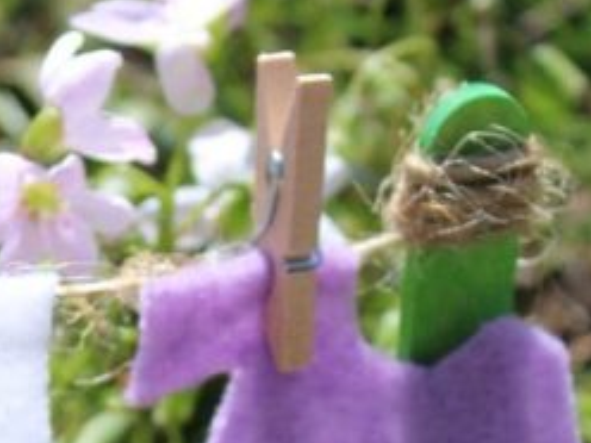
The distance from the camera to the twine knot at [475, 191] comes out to 0.28 m.
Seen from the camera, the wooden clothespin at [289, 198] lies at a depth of 0.27 m.
